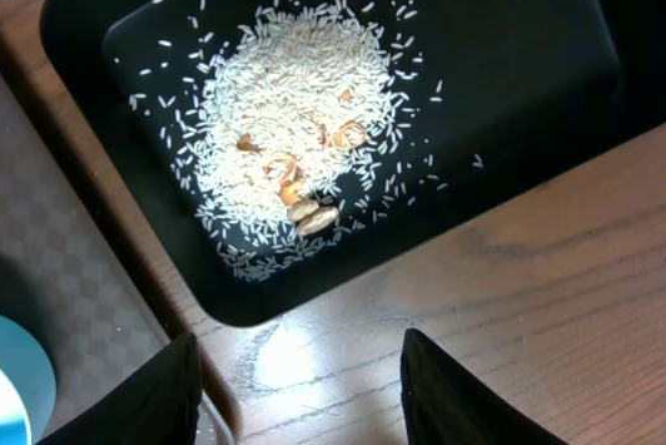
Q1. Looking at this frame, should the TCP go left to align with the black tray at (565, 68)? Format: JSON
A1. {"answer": false}

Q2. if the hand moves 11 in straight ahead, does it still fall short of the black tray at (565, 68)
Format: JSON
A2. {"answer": false}

